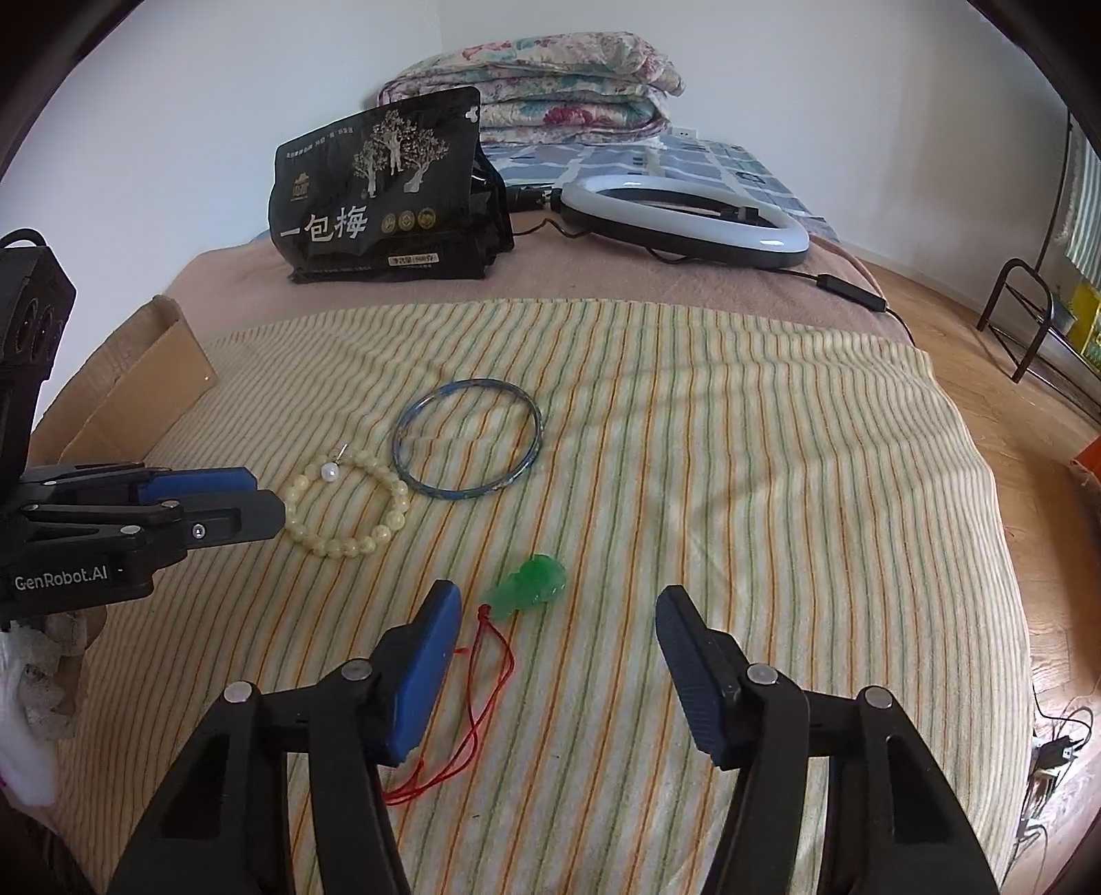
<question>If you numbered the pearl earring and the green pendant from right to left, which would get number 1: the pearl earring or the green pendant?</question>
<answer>The green pendant</answer>
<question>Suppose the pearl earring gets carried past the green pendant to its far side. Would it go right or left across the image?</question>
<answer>Right</answer>
